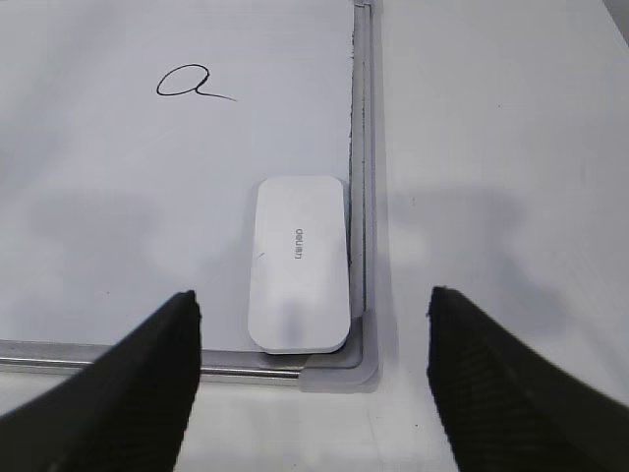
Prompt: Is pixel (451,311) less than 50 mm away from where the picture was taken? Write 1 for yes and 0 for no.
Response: 0

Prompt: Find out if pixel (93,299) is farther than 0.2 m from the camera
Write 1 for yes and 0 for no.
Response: 1

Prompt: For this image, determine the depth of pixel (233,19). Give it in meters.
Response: 0.547 m

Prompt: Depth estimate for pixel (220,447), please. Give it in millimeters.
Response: 286 mm

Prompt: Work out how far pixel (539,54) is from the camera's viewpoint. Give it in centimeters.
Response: 50.5 cm

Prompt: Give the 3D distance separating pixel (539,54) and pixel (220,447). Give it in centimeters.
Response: 47.3 cm

